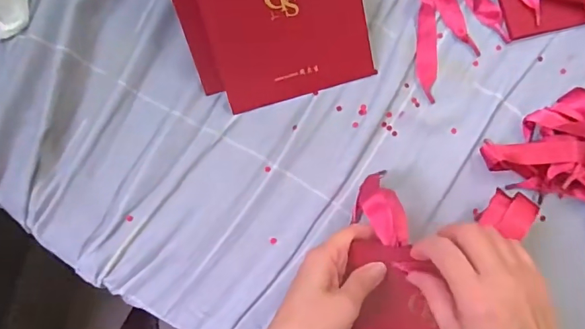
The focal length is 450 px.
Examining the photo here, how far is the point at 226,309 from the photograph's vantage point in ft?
1.316

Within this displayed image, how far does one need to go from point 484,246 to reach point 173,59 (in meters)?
0.319

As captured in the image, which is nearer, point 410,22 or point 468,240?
point 468,240

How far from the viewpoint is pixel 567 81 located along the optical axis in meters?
0.422

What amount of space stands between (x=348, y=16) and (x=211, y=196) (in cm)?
20.6

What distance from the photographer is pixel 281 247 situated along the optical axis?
40.9cm

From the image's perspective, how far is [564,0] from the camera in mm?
419

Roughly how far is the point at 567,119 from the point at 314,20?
24.3 cm

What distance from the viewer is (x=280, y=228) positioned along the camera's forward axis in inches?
16.20

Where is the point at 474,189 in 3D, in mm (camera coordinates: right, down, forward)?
(166, 23, 411)

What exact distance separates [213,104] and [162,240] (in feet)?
0.446

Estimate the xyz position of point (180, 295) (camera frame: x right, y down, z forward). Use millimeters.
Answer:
(-101, 118, 402)

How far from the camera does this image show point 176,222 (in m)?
0.411

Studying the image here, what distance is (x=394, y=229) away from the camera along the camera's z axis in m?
0.355

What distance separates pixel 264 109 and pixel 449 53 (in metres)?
0.185

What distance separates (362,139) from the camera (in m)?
0.419

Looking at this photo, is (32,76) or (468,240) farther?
(32,76)

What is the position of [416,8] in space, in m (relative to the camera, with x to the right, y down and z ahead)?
(0.119, -0.150, 0.429)

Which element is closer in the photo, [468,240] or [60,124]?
[468,240]

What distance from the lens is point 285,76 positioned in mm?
417

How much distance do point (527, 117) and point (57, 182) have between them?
0.441 meters
